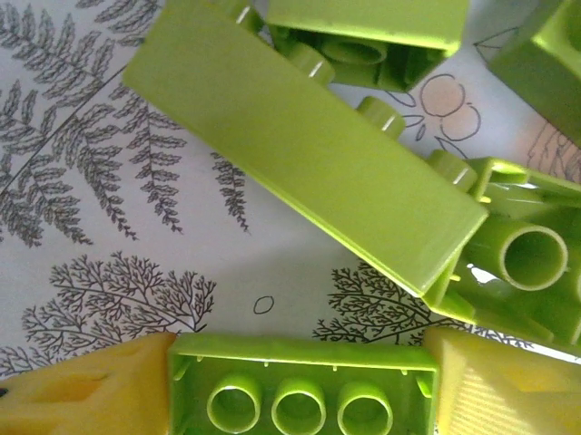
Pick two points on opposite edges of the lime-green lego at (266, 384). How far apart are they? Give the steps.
Physical span ≈ 6.5 cm
Endpoints: (170, 384), (438, 384)
Span in pixels = 438 - 170 = 268 px
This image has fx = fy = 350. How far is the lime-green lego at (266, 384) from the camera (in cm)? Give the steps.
Depth = focal length · physical span / span in pixels = 350 · 6.5 / 268 = 8.5 cm
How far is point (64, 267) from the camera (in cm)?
9.7
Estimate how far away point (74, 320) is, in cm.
9.9
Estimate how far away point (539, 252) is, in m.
0.073
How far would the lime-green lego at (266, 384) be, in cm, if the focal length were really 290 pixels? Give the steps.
Depth = focal length · physical span / span in pixels = 290 · 6.5 / 268 = 7.0 cm
